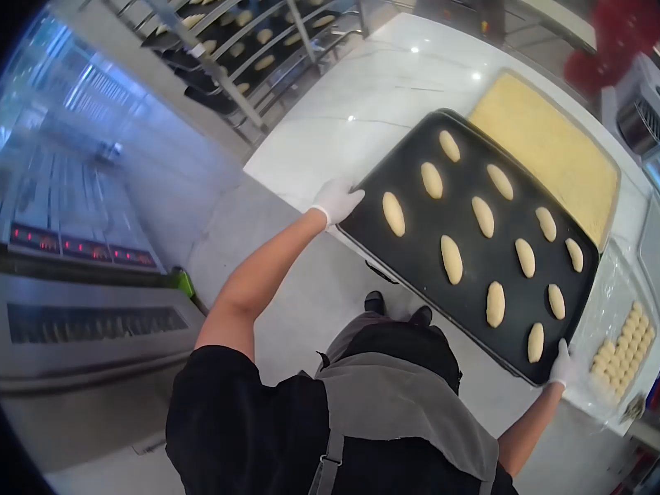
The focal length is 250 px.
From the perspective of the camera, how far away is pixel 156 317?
4.233 ft

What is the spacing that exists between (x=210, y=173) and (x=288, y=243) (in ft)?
4.608

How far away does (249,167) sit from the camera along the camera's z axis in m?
0.766

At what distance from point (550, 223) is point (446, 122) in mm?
356

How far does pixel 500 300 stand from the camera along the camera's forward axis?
40.6 cm

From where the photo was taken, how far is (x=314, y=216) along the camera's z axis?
1.480 ft

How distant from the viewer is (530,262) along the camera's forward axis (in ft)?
1.341

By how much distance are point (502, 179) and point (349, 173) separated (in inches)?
16.28

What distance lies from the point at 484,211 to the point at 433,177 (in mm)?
134

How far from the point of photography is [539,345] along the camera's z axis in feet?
1.173

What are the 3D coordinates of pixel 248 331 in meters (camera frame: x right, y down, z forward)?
(-0.123, 0.125, 0.352)

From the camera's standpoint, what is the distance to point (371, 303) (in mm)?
1378

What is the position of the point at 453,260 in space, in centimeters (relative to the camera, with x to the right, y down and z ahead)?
(23.8, 2.6, 44.6)

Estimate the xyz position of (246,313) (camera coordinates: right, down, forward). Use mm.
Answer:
(-135, 105, 382)

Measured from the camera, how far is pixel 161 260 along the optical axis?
5.043 feet

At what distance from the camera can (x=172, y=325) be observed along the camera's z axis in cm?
129.8
